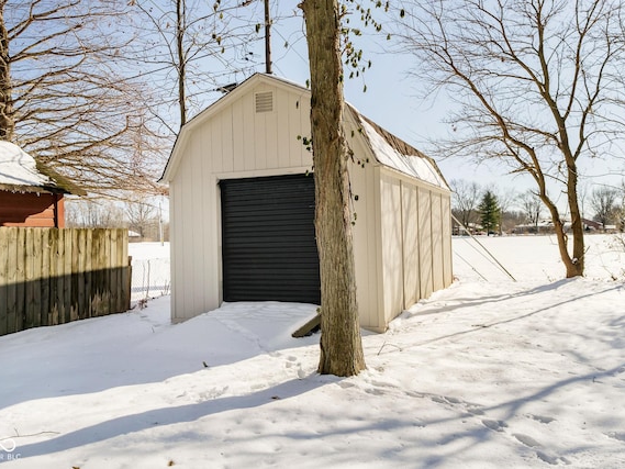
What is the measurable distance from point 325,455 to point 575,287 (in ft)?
27.1

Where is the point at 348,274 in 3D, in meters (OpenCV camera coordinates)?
(0.33, 0.36, 3.47)

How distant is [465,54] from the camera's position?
9949 millimetres

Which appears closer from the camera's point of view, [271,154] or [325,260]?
[325,260]

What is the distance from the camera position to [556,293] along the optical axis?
7.65 metres

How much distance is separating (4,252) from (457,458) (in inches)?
260

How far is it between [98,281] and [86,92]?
22.1 ft

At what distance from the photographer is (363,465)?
213 centimetres

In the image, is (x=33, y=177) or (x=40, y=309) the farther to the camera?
(x=33, y=177)

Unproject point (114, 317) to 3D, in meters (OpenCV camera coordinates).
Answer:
(-3.74, 1.58, 7.31)

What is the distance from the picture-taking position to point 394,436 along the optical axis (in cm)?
244

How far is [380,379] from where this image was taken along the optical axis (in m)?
3.41

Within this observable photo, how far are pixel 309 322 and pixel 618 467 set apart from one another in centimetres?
349

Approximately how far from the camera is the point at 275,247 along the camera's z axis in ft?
20.1

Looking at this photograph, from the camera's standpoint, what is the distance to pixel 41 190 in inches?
309

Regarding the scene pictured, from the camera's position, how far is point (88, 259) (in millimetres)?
7195

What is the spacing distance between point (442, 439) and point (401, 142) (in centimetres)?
641

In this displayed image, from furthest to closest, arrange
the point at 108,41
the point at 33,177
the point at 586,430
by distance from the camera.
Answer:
the point at 108,41 → the point at 33,177 → the point at 586,430

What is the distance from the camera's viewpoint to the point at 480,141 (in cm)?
1023

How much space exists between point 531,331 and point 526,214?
74.4 metres

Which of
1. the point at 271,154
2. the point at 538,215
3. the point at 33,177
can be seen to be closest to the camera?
the point at 271,154

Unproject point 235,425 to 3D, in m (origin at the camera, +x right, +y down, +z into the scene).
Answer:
(-0.52, 1.30, 2.62)

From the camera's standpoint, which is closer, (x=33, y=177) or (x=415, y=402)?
(x=415, y=402)
